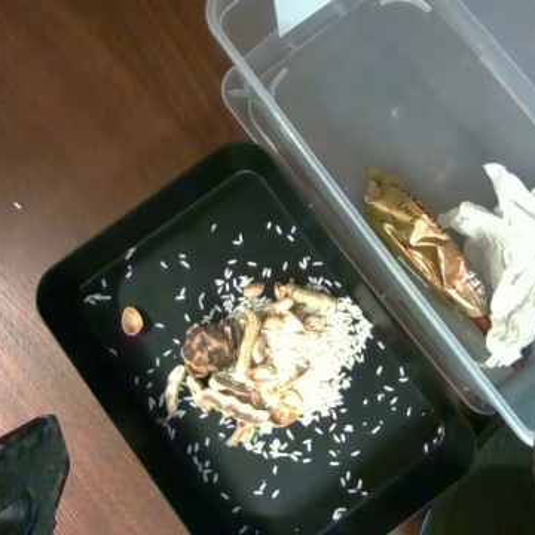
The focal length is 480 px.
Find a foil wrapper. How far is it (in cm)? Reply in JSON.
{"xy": [410, 231], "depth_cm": 33.4}
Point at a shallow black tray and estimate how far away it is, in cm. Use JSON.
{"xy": [232, 195], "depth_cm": 36.3}
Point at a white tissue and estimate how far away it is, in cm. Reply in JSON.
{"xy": [529, 247], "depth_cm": 31.4}
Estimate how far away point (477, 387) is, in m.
0.261
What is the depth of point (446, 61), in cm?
37.0
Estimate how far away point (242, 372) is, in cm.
33.5
